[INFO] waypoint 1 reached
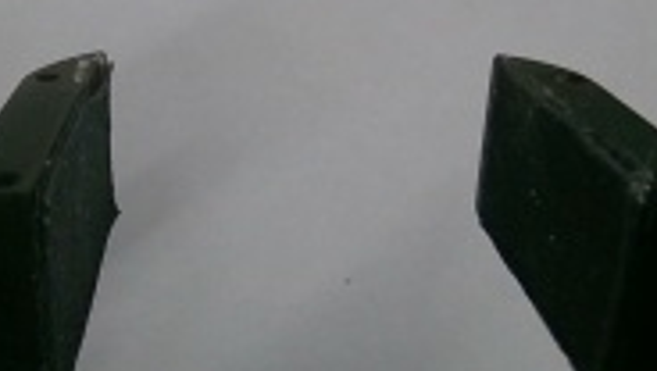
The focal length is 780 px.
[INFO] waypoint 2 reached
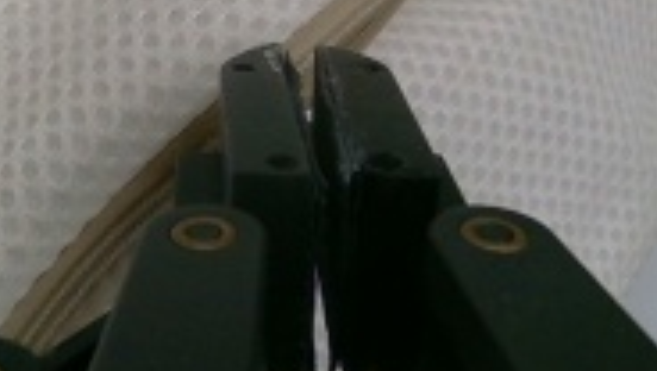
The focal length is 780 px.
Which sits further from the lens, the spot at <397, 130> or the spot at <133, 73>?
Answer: spot at <133, 73>
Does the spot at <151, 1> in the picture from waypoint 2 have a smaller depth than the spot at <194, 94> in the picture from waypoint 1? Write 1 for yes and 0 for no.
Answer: 1
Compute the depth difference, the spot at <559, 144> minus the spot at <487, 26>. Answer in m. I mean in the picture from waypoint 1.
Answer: -0.100
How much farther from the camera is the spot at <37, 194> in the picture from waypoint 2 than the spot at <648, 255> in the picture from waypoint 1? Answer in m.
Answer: 0.027
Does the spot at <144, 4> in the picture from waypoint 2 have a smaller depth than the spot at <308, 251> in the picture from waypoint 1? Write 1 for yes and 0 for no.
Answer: 1
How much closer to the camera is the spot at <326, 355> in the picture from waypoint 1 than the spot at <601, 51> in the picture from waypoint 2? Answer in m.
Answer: 0.024
